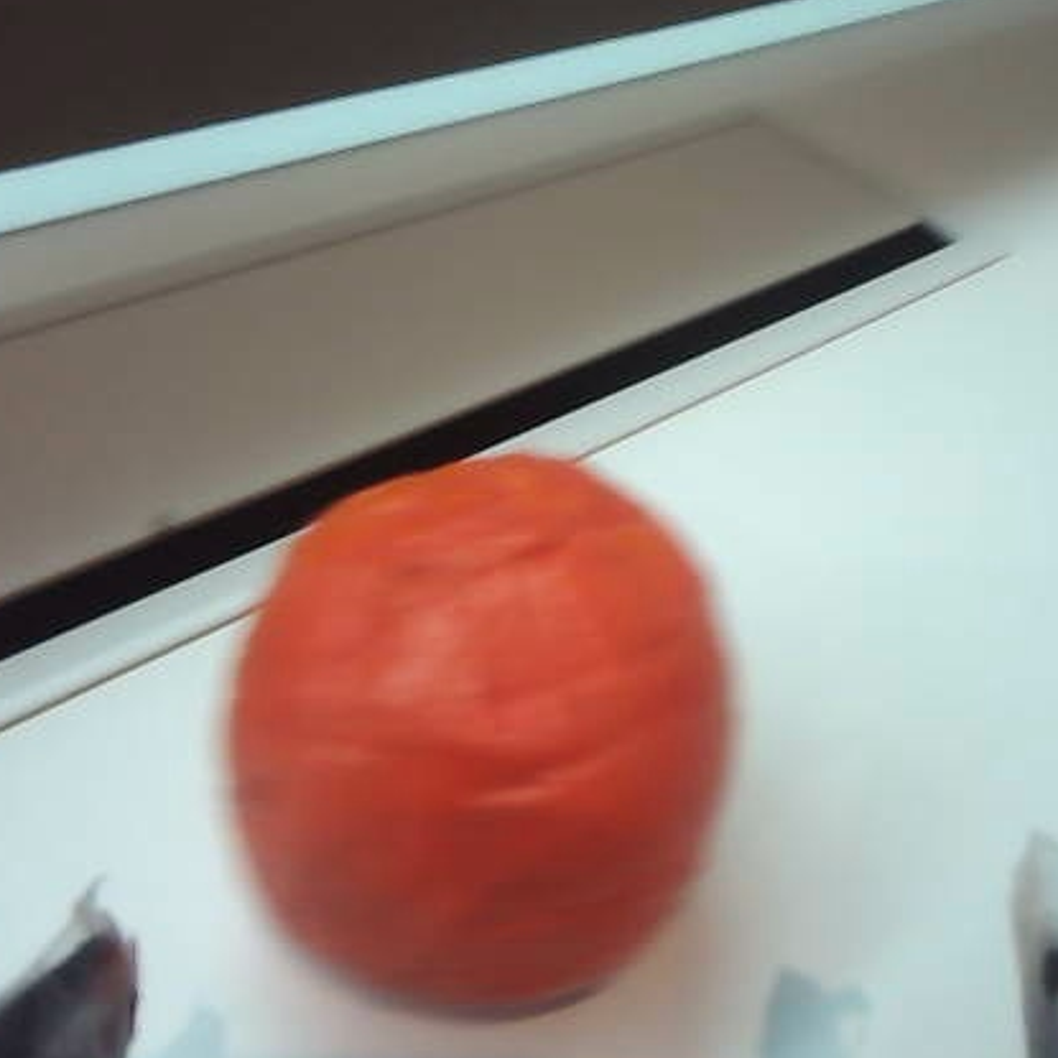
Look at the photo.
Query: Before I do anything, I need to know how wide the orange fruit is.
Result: roughly 0.062 m
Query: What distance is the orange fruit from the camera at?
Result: roughly 0.134 m
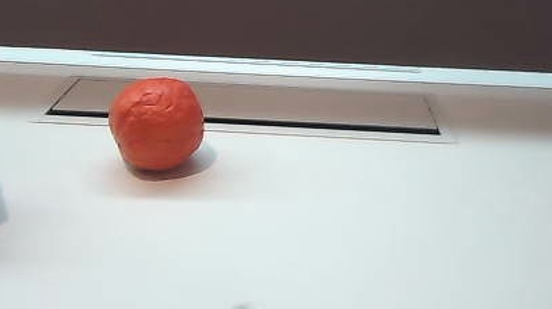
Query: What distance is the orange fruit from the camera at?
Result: roughly 0.453 m
